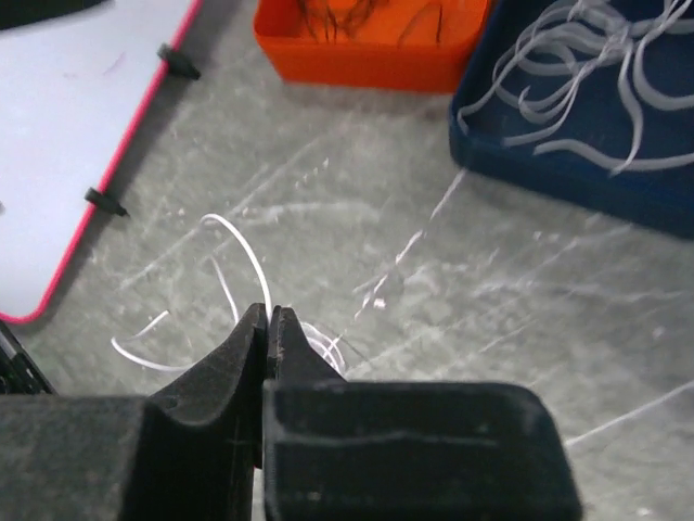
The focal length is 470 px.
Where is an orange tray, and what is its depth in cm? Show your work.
Pixel: (406, 51)
Edge pixels: (260, 46), (474, 46)
Apparent size = 474 − 260 = 214 px
Actual size ≈ 16.7 cm
Depth = focal length × actual size / apparent size = 470 × 16.7 / 214 = 36.7 cm
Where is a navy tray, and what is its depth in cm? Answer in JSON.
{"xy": [683, 201], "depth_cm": 25.9}
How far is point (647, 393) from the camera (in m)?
0.290
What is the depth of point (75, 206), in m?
0.447
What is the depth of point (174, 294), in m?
0.425
